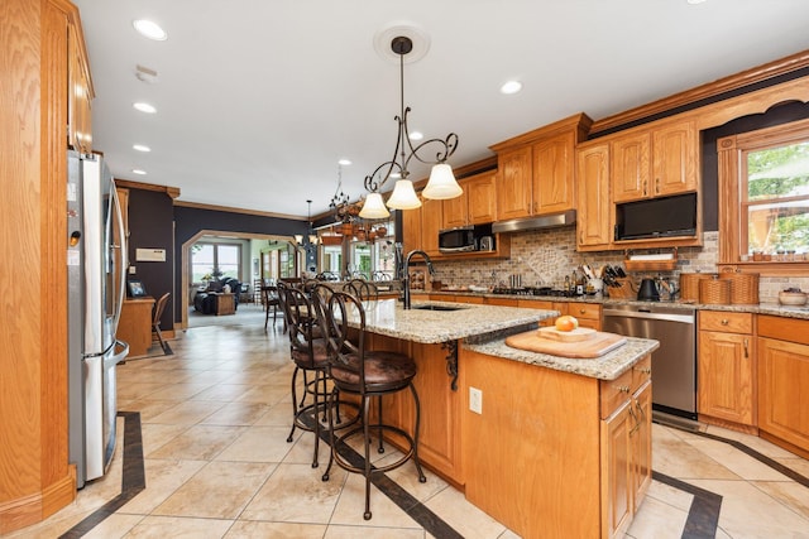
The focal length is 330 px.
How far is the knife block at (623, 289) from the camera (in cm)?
311.5
